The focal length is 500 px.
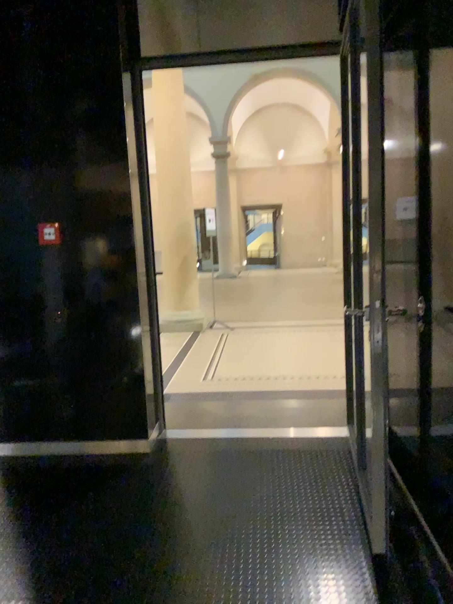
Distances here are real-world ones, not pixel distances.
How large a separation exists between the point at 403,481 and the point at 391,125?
190 cm

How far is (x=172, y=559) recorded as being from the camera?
2.27 metres

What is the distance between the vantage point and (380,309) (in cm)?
202

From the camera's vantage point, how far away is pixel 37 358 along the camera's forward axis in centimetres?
331

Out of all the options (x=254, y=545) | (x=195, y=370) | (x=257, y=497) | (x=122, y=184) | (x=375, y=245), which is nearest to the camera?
(x=375, y=245)

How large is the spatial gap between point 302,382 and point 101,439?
1919mm

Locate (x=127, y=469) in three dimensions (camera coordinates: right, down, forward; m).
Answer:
(-0.60, 1.07, 3.10)

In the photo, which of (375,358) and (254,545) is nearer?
(375,358)

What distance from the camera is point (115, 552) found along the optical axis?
2.35 meters

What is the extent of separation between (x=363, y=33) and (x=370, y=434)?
193 centimetres

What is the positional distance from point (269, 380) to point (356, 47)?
2911 mm

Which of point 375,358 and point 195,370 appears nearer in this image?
point 375,358

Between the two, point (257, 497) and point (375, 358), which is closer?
point (375, 358)

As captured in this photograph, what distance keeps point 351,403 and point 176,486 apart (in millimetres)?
1248

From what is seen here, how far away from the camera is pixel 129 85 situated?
3068 mm

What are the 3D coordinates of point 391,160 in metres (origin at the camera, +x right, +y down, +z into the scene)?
(0.87, -0.70, 2.62)

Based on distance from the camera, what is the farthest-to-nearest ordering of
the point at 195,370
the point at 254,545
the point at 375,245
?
the point at 195,370
the point at 254,545
the point at 375,245

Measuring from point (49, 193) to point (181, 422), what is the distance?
6.31 ft

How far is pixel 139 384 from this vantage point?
327cm

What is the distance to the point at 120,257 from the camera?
10.5 feet

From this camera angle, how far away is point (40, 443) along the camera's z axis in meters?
3.36

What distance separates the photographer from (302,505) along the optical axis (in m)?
2.63

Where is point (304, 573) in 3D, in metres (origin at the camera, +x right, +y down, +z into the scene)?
(0.34, 1.18, 2.14)
